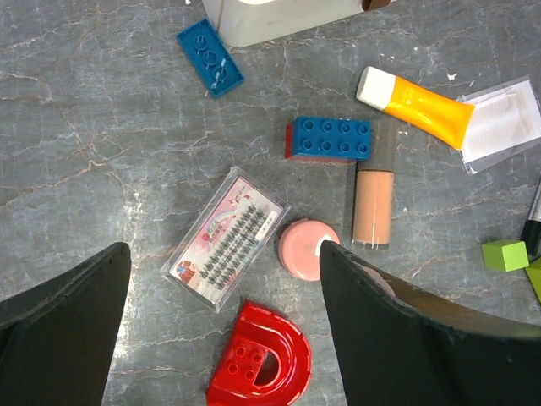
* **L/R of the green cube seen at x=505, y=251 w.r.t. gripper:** right
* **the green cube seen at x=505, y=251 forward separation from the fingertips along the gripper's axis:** 0.100m
